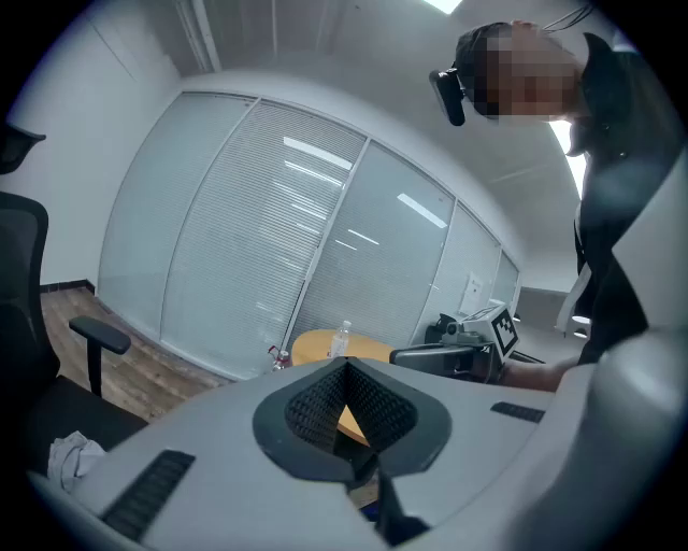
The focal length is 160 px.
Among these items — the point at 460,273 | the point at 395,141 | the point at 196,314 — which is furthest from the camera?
the point at 460,273

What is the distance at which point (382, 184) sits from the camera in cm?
124.7

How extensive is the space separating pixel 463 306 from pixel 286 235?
188.3 cm

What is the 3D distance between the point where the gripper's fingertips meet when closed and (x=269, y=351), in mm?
1131

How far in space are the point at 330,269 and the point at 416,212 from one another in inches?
36.47

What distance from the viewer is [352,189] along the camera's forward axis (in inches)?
47.34

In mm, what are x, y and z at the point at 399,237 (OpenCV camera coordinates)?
(473, -337, 1310)

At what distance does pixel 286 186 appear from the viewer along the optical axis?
3.653 feet

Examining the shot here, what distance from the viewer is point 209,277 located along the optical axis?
3.373 feet

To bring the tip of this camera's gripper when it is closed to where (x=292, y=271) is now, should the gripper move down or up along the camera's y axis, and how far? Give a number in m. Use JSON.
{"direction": "up", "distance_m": 0.093}

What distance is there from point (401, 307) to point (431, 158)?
1515 mm

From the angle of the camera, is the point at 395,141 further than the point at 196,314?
Yes

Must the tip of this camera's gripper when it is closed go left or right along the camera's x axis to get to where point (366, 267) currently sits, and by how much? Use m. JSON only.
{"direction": "right", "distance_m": 0.171}

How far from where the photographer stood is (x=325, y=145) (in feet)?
3.73

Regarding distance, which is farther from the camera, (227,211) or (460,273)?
(460,273)

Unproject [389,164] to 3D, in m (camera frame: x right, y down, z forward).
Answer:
(0.412, -1.007, 1.245)

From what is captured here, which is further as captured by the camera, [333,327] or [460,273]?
[460,273]

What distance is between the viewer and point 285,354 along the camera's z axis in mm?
1024

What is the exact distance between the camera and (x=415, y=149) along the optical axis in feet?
4.15

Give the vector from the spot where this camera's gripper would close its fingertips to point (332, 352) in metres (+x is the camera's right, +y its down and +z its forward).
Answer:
(-0.049, 0.239, 0.483)

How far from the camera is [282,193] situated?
43.75 inches

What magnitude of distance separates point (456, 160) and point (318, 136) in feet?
4.93

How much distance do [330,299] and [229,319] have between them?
2.662 ft

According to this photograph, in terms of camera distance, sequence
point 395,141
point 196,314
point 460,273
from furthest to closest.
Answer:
point 460,273 > point 395,141 > point 196,314

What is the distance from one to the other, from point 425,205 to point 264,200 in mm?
1378

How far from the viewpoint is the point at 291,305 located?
1192 mm

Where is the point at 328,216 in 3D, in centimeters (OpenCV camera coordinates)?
(-11.5, -46.2, 119.5)
